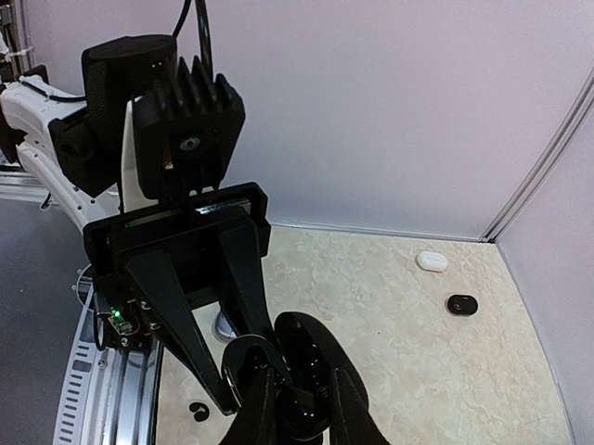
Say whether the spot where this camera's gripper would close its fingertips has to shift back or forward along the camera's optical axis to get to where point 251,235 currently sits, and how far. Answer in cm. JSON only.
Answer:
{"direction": "forward", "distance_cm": 5.9}

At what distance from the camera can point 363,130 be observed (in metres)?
0.514

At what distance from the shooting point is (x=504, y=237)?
685 millimetres

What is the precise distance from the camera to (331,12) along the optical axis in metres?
0.370

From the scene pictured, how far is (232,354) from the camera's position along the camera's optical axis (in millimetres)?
110

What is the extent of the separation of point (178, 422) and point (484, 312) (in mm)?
558

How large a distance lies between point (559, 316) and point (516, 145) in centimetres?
37.2

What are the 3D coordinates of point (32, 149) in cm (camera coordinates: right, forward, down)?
(-33.9, 29.7, -9.1)

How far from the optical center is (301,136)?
516 millimetres

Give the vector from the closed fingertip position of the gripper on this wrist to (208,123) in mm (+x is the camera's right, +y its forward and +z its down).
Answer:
(-29, 0, -83)

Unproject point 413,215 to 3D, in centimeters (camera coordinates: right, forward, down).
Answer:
(25.4, 66.9, -1.3)

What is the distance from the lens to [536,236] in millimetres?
578

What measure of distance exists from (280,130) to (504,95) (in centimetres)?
41.3

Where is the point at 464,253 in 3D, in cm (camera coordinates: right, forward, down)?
(36.7, 63.3, 7.1)

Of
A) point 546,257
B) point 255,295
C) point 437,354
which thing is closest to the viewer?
point 255,295

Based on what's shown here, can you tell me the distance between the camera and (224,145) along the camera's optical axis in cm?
10.8

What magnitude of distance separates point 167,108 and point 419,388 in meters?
0.484

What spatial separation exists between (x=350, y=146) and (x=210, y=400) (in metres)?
0.452

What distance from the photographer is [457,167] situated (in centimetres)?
57.8

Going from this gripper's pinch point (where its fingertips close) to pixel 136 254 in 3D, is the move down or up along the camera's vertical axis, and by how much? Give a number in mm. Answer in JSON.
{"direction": "up", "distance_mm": 38}

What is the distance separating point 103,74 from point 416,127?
492 mm

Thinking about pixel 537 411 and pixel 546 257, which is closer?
pixel 537 411

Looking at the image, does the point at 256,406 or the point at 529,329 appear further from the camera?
the point at 529,329

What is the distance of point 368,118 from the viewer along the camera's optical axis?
49.8 centimetres

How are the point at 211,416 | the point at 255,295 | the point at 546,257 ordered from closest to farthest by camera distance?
the point at 255,295, the point at 211,416, the point at 546,257

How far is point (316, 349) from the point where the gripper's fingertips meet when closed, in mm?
15
